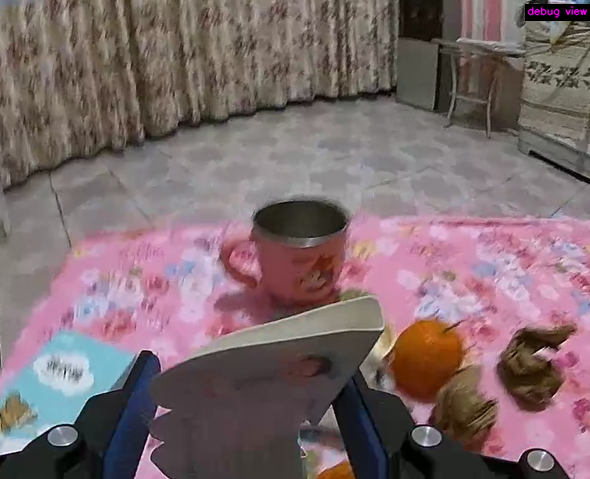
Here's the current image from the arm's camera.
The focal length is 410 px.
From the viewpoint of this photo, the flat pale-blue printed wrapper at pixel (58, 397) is 0.7 ft away.
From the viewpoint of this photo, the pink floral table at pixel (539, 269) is 1.2 ft away.
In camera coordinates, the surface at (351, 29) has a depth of 8.4 ft.
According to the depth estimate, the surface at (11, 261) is 3.9 ft from the camera.
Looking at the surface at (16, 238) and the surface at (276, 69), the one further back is the surface at (276, 69).
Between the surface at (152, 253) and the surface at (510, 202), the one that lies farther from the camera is the surface at (510, 202).
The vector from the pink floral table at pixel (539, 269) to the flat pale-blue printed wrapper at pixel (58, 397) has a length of 1.5 ft.
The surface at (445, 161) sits 6.2 ft from the camera.
